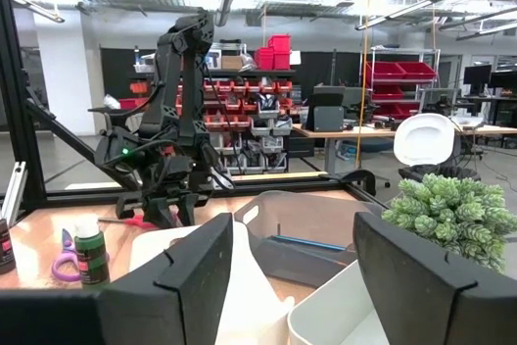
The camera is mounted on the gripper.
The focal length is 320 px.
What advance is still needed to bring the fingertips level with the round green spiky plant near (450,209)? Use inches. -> The round green spiky plant near (450,209): 9.3 in.
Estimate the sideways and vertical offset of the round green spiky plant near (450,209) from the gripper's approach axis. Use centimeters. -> It's 21.3 cm to the right and 11.7 cm down.
